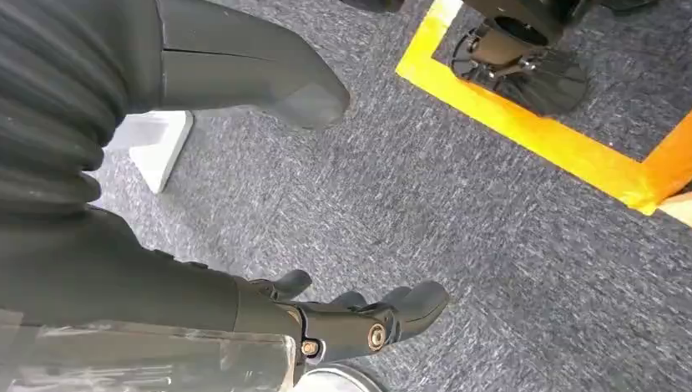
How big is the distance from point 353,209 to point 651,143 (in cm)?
55.4

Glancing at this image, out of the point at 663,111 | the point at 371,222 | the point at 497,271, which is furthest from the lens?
the point at 371,222

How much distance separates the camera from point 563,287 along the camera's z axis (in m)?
0.605

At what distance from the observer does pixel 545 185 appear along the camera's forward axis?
622 mm

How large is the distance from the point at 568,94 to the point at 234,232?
35.79 inches

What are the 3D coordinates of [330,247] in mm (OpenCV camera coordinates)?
(-36, 127, 885)

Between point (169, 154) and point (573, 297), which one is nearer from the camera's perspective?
point (573, 297)

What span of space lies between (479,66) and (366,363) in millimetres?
673

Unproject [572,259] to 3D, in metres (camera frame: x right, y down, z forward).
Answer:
(0.380, 0.107, 0.598)

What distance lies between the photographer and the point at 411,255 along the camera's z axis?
2.510 feet

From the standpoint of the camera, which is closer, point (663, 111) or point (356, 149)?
point (663, 111)

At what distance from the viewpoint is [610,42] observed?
57.2 centimetres

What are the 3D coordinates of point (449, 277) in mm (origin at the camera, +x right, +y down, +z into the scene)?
(207, 162, 718)

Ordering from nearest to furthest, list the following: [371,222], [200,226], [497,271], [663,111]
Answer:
1. [663,111]
2. [497,271]
3. [371,222]
4. [200,226]

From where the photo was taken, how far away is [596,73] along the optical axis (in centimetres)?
58.2

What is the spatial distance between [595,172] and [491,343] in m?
0.354

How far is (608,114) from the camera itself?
1.876 feet

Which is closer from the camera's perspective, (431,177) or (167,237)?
(431,177)

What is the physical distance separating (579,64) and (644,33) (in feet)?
0.292

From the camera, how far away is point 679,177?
52.2 cm

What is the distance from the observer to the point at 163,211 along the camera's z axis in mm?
1321

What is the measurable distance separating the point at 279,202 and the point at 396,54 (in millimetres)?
480

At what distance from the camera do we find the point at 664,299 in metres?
0.530
